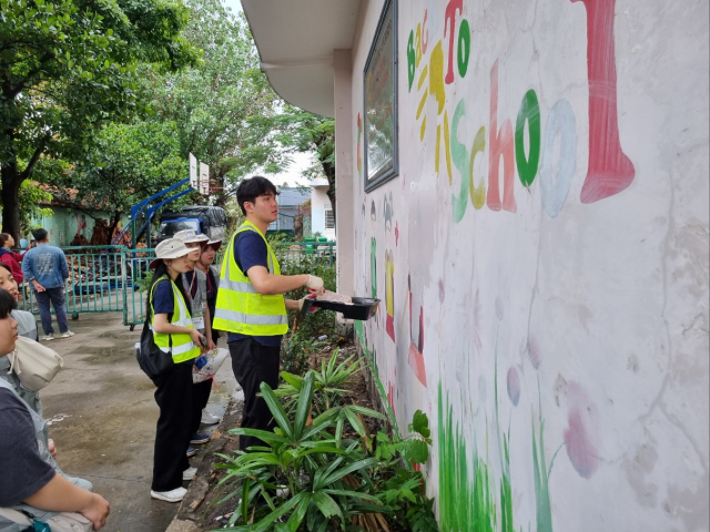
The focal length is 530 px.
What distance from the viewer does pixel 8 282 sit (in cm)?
263

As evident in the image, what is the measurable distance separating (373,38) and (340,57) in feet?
8.25

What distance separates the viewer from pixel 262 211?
10.1 ft

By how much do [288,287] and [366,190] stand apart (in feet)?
6.05

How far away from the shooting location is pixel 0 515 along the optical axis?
1540 mm

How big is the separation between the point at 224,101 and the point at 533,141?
23.2m

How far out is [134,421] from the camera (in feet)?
15.9

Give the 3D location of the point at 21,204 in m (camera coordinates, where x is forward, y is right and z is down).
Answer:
(13.98, -8.71, -1.61)

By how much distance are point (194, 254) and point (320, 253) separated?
217 inches

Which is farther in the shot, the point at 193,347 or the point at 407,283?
the point at 193,347

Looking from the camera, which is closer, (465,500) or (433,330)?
(465,500)

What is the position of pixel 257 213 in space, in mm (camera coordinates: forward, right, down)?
(3088, -560, -304)

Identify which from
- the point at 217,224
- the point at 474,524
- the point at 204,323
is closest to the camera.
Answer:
the point at 474,524

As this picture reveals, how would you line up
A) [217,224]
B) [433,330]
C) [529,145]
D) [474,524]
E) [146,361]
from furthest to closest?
[217,224], [146,361], [433,330], [474,524], [529,145]

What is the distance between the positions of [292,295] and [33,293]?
5.76m

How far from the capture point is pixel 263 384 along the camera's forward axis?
2756 millimetres

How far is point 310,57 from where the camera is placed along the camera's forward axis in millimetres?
6777

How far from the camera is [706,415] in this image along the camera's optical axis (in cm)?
67

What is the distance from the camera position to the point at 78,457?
4.13 metres

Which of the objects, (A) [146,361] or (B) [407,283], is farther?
(A) [146,361]

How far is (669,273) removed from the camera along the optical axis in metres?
0.73

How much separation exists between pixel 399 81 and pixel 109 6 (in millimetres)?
8707

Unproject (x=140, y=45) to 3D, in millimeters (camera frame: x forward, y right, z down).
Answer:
(10844, -4352, -4464)
